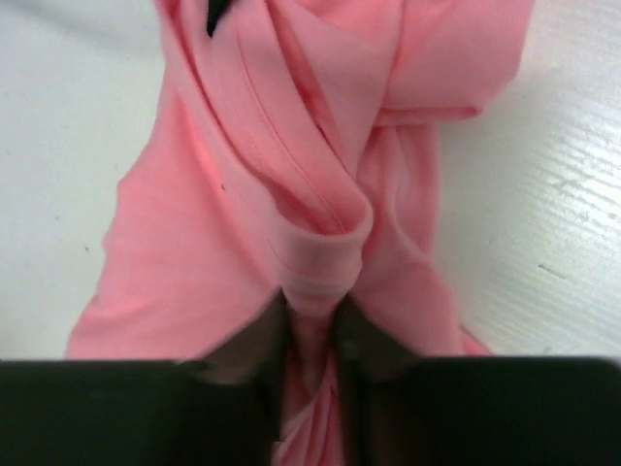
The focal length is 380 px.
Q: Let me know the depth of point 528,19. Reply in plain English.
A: About 12.1 centimetres.
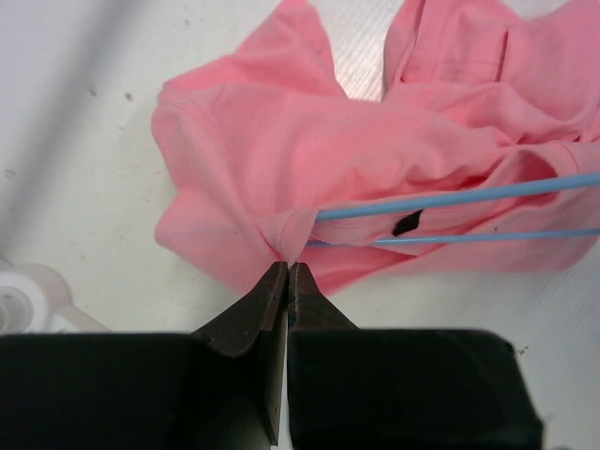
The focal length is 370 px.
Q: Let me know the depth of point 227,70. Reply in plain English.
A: About 24.4 centimetres.
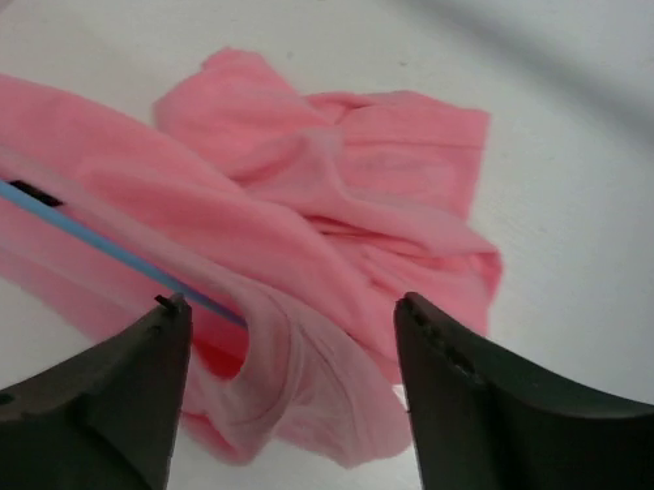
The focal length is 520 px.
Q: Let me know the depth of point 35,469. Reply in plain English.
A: About 6.0 centimetres.
